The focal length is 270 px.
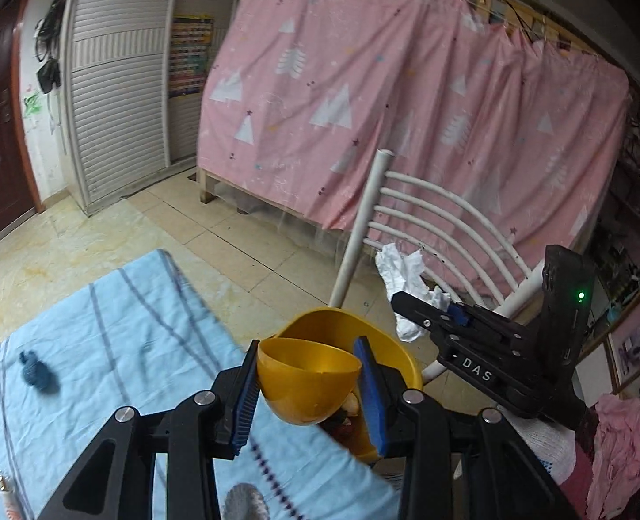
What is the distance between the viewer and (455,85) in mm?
839

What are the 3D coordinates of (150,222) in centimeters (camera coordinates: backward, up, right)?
(-144.7, 25.4, -105.3)

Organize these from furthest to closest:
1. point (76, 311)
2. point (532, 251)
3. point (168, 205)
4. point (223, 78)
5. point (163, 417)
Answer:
point (168, 205) > point (223, 78) > point (532, 251) > point (76, 311) > point (163, 417)

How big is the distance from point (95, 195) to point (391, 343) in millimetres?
1993

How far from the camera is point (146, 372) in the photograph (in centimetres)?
18.3

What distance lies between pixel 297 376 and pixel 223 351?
0.536ft

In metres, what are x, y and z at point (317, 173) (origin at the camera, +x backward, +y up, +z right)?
(-1.198, 0.393, -0.011)

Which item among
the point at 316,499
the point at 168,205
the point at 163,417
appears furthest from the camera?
the point at 168,205

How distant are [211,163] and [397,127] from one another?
3.407 feet

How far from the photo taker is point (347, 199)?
46.07 inches

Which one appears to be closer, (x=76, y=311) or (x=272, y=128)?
(x=76, y=311)

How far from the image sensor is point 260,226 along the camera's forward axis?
5.270 feet

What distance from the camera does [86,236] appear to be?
1.24m

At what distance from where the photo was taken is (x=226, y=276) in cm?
127.1

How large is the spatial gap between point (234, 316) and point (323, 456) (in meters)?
1.01

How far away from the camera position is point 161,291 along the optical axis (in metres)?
0.25

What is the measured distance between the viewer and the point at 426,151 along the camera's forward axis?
1038 millimetres

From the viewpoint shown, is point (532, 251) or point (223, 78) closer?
point (532, 251)

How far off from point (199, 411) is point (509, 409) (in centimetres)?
16.9

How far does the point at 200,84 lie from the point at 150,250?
4.635 feet

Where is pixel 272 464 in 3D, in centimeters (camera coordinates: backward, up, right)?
(-15.7, -15.1, -3.4)

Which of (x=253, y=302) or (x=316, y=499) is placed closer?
(x=316, y=499)

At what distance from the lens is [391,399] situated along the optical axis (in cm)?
7.6
